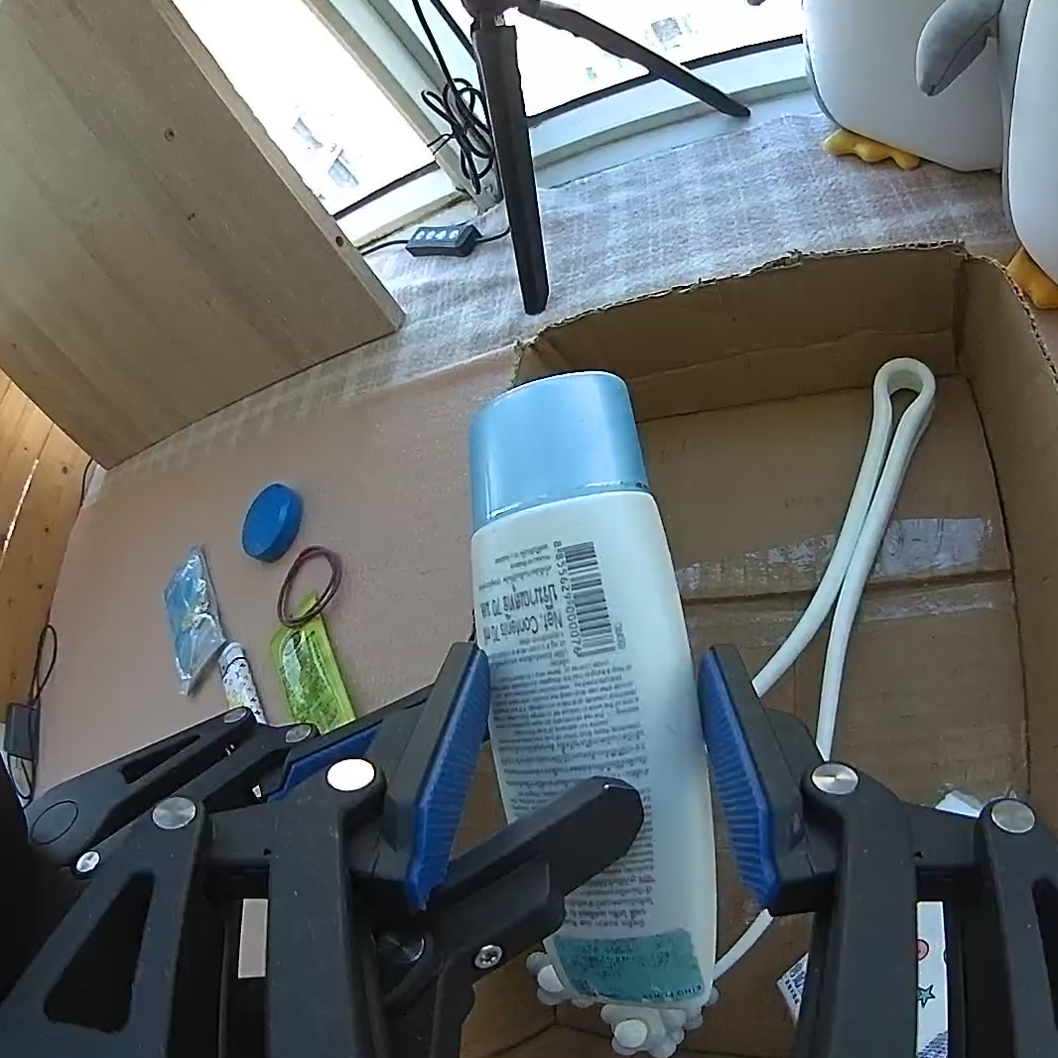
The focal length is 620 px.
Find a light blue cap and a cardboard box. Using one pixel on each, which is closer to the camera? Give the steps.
Light blue cap: pixel (557, 438), depth ≈ 12.4 cm
Cardboard box: pixel (987, 666), depth ≈ 15.7 cm
Depths: 12.4 < 15.7
Closer: light blue cap
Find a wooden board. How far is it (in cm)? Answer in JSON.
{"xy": [110, 223], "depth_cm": 31.0}
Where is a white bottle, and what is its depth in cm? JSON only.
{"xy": [574, 577], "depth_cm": 11.4}
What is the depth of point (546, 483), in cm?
12.0
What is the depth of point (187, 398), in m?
0.468
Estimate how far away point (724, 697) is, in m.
0.099
